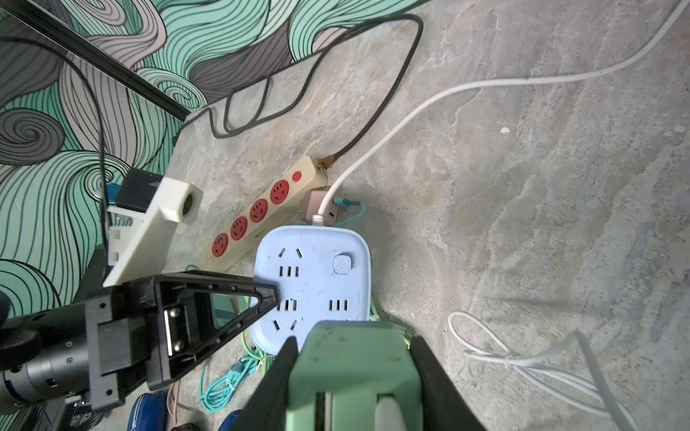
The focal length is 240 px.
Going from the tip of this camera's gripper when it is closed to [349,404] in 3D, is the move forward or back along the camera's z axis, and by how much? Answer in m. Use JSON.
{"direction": "back", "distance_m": 0.027}

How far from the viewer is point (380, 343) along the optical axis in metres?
0.084

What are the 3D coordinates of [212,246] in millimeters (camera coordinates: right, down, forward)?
(-226, 51, 396)

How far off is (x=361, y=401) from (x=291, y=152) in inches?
15.94

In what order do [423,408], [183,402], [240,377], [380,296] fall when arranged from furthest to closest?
[183,402] > [240,377] > [380,296] > [423,408]

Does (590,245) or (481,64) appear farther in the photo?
(481,64)

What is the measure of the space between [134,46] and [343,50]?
0.530 metres

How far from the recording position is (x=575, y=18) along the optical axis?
276mm

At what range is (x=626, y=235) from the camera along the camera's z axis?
19.7cm

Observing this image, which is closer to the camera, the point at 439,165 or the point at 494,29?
the point at 439,165

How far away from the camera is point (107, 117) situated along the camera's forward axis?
613 millimetres

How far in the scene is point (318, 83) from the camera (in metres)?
0.460

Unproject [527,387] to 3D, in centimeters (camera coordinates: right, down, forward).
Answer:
(14.2, 13.1, 19.4)

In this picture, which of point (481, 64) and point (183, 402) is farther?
point (183, 402)

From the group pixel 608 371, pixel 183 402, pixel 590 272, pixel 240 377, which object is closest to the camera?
pixel 608 371

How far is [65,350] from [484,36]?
50.0 cm

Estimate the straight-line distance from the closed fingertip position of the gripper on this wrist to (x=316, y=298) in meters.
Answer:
0.108

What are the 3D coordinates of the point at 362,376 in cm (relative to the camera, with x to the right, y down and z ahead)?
(0.3, 4.4, 7.0)

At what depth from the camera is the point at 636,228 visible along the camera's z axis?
0.195 metres

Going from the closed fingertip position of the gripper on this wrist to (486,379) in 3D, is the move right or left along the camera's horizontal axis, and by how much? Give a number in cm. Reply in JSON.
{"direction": "right", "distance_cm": 11.5}

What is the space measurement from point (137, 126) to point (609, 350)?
0.973 meters

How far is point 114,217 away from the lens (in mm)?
188

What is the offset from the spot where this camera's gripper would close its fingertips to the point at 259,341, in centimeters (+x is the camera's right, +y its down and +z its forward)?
(-7.2, 4.3, 9.5)

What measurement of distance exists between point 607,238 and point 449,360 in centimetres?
16.5

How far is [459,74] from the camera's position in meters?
0.322

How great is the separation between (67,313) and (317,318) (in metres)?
0.167

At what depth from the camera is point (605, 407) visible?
172 mm
